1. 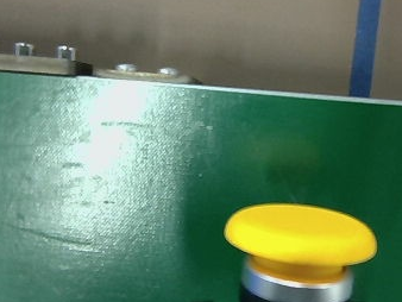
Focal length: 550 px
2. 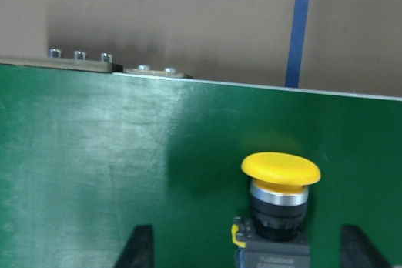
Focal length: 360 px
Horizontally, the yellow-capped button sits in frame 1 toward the right.
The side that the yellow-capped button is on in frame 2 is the right.
